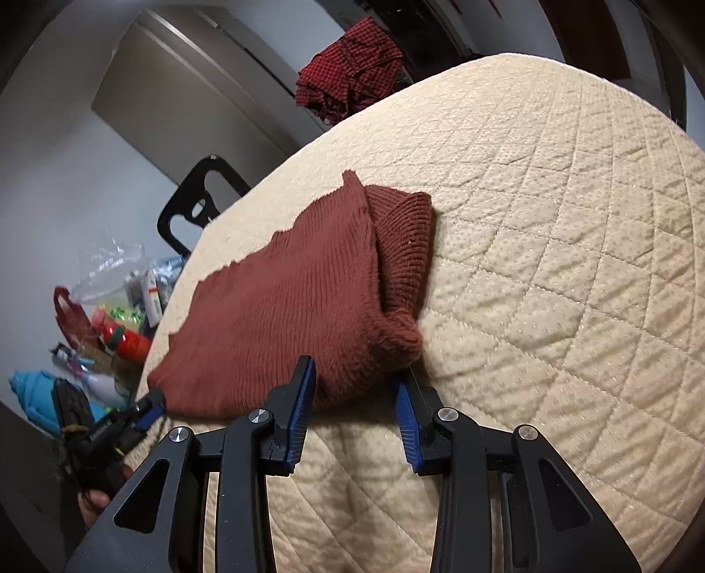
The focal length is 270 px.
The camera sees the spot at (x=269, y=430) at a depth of 74 mm.
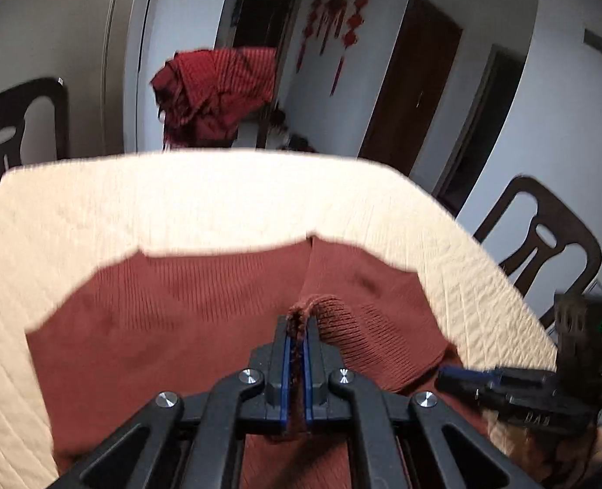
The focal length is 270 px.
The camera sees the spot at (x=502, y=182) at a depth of 1129 mm.
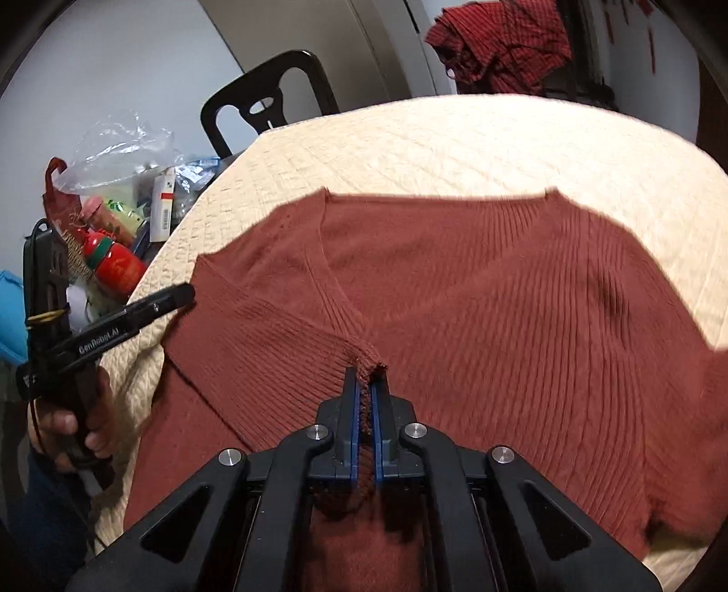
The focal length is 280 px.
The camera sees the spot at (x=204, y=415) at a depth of 159 mm.
